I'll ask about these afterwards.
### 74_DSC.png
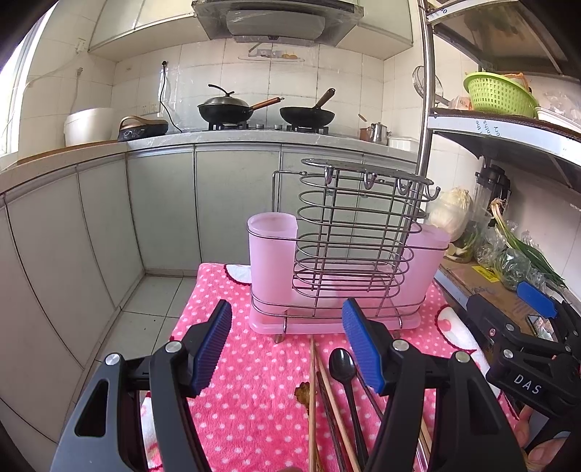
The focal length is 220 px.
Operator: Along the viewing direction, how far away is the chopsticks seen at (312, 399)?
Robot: ~21.3 centimetres
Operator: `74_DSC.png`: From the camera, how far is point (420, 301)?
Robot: ~29.5 centimetres
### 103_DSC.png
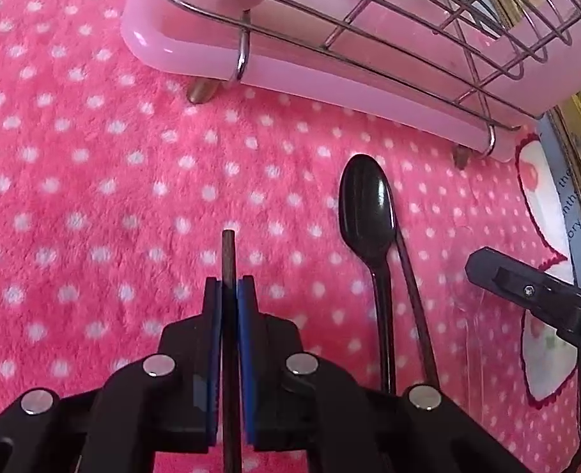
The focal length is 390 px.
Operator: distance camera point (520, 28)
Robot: ~19.1 centimetres
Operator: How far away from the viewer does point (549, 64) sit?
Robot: ~18.3 centimetres
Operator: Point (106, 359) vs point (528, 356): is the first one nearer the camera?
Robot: Yes
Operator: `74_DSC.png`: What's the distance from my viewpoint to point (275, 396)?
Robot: ~22.2 centimetres
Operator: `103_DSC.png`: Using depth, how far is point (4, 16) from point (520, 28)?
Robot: ~29.1 centimetres
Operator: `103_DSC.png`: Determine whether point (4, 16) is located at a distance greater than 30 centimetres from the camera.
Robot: No
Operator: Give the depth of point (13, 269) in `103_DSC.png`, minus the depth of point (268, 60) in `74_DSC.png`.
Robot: -102.7 centimetres
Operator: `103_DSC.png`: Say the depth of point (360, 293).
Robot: ~18.8 centimetres
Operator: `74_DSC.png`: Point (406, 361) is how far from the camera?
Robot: ~6.4 centimetres
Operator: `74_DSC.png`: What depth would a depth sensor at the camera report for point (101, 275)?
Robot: ~69.6 centimetres
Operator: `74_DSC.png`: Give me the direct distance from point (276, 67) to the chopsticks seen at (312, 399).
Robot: ~169.8 centimetres
